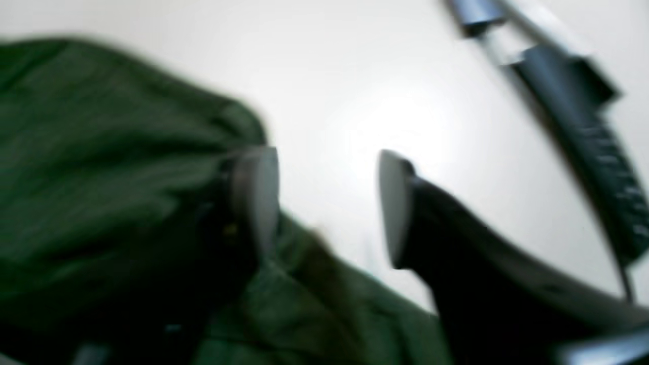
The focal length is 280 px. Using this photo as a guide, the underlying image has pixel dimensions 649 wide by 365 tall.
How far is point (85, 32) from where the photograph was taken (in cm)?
14.7

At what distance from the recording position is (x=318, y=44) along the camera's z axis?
17.5 cm

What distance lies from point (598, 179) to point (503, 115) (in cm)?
7.0

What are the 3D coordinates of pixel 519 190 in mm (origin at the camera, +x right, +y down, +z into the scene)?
(121, 5, 170)

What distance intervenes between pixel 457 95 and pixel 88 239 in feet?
0.718

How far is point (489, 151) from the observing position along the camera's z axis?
0.576 feet

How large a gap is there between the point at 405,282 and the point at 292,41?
0.504 ft

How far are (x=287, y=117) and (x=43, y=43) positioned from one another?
13.2cm

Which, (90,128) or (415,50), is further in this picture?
(415,50)

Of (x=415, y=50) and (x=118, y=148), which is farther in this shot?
(x=415, y=50)

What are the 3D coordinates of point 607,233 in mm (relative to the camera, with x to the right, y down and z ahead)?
(179, 32, 173)

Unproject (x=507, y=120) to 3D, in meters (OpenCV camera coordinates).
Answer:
(0.124, -0.042, 0.186)

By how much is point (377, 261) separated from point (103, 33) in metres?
0.190

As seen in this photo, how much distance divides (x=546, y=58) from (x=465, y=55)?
0.056m

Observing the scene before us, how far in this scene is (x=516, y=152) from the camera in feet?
0.588

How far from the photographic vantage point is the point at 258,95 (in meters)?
0.155

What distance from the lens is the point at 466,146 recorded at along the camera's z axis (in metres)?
0.173

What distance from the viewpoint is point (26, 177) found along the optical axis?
0.127 m

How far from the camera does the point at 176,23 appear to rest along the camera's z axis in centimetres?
15.9

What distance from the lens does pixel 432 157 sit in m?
0.166
